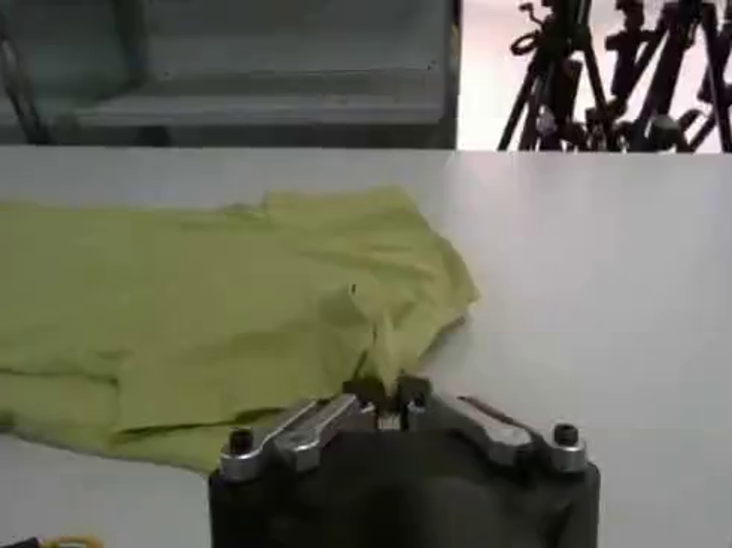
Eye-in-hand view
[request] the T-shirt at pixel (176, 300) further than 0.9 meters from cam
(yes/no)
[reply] no
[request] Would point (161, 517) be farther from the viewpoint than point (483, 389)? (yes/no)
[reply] no
